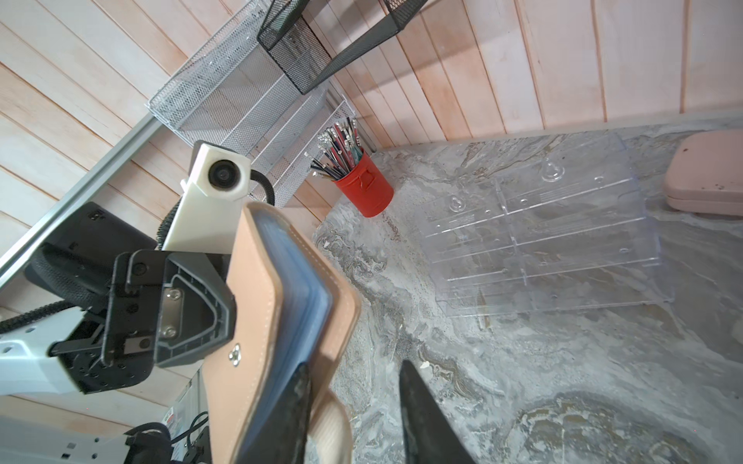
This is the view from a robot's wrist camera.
Which side of the fingers is the pale blue-grey sleeves at (306, 293) on, and how far over? Answer: left: 2.0 centimetres
How much up-down offset separates the pale blue-grey sleeves at (306, 293) from the TCP's approach line in the tool frame? Answer: up: 2.3 centimetres
